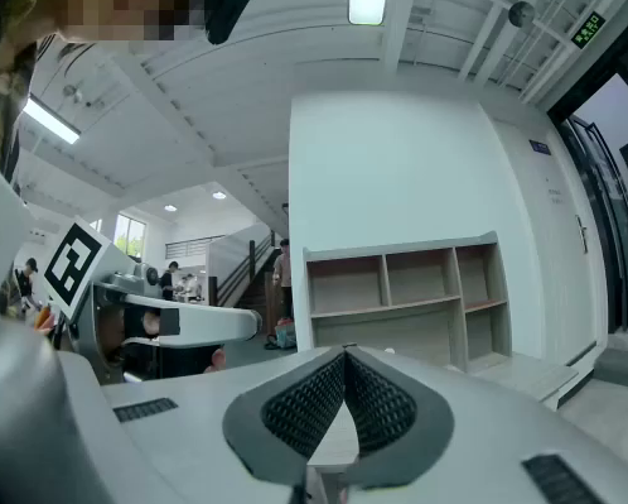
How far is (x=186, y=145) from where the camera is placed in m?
1.834

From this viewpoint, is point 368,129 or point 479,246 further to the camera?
point 368,129

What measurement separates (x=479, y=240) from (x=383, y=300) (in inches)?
20.25

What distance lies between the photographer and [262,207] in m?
3.516

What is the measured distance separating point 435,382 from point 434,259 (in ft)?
2.919

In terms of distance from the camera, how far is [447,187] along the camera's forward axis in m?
0.818

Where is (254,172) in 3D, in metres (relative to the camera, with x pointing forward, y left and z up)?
(2.572, 0.872, 1.114)

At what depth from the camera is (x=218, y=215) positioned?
4312 mm

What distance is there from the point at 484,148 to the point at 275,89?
169.5cm

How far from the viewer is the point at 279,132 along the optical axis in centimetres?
184.8

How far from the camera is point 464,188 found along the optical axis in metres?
0.801

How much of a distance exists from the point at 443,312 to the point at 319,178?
0.889 m

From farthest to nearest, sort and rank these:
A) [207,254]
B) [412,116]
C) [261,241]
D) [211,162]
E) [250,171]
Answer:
1. [261,241]
2. [207,254]
3. [250,171]
4. [211,162]
5. [412,116]

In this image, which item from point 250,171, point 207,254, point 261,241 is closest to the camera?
point 250,171

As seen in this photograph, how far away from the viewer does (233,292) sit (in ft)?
15.232

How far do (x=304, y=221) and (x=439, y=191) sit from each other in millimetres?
715

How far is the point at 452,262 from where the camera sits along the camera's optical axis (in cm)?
66.8

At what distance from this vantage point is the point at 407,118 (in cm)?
92.2

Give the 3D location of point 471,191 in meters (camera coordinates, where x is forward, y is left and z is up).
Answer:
(0.793, -0.848, 0.336)

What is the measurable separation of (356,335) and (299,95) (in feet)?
4.829

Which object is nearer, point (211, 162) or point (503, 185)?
point (503, 185)

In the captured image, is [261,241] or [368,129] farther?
[261,241]

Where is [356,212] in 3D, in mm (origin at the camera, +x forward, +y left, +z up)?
(866, -197, 186)
